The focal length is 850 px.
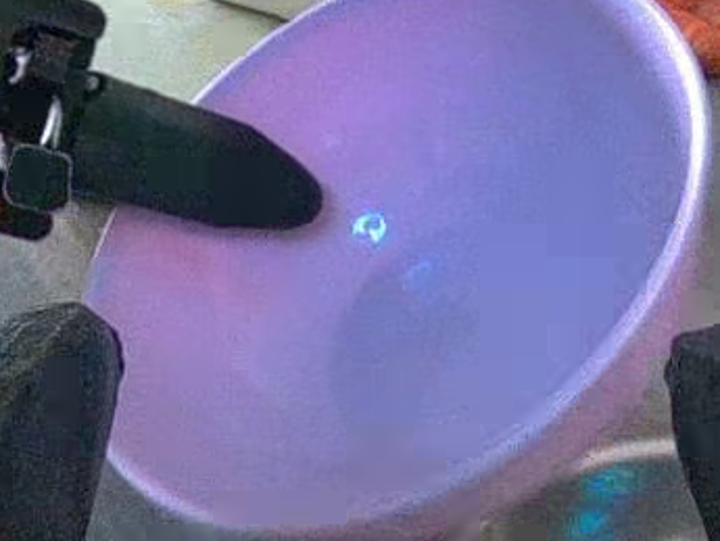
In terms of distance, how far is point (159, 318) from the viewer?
0.683 ft

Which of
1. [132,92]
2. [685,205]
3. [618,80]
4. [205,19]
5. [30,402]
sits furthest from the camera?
[205,19]

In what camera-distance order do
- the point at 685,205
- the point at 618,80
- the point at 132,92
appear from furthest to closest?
1. the point at 132,92
2. the point at 618,80
3. the point at 685,205

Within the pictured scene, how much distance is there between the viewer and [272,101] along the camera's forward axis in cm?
22.4

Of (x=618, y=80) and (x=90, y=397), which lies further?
(x=618, y=80)

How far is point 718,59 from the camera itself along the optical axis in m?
0.425

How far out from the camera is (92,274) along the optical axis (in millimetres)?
205

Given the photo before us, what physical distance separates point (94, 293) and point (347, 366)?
0.209ft

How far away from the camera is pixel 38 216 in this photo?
0.197 meters

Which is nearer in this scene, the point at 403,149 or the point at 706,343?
the point at 706,343

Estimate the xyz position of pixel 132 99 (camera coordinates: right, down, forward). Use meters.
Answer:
(-0.055, -0.041, 0.204)

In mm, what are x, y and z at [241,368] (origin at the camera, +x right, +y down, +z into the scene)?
(-30, 25, 208)

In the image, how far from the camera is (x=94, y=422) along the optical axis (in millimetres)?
89

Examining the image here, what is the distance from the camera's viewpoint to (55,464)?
0.255 ft

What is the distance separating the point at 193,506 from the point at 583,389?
7.5 centimetres

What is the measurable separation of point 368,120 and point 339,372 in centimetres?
6.7

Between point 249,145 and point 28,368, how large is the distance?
0.490 feet

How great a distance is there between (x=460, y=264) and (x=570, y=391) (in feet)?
0.315

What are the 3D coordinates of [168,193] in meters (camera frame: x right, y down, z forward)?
(-0.049, -0.019, 0.213)

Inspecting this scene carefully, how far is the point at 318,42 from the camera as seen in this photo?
0.219 meters

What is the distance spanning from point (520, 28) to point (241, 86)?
0.074m

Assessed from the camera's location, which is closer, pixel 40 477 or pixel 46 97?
pixel 40 477

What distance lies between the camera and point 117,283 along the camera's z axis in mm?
207
